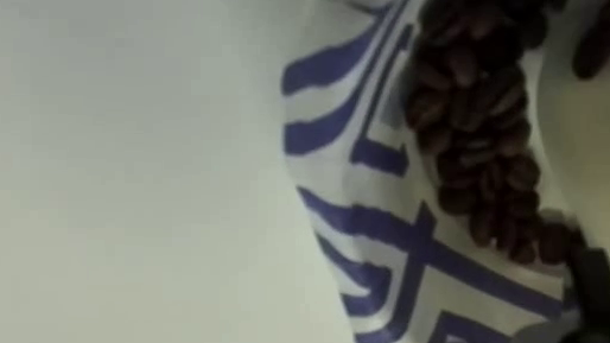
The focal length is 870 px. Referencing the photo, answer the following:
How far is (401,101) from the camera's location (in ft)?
0.530

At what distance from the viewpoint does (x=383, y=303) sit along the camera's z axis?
16.6 centimetres

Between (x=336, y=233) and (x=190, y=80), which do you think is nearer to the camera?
(x=336, y=233)

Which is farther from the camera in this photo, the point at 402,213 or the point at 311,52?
the point at 402,213

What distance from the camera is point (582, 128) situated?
0.168 meters

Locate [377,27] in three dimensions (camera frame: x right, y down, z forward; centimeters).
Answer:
(1.2, -2.2, 13.7)

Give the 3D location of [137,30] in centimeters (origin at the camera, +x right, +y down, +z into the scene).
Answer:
(-3.0, -2.6, 17.4)

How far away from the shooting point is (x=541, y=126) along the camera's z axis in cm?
17.0

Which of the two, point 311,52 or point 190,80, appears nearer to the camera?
point 311,52

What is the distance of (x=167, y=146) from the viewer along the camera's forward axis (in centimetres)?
18.6

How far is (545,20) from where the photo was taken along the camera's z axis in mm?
164

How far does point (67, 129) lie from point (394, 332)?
0.075 metres

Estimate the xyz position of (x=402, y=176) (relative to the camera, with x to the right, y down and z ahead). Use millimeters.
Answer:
(19, 1, 166)

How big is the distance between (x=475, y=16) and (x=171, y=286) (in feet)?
0.309

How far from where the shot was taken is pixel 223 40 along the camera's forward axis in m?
0.176

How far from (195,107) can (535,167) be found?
0.069m

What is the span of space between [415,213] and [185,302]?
65 millimetres

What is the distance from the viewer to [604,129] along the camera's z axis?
16.6cm

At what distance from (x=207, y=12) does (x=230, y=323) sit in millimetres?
76

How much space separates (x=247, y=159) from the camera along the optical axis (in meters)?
0.189
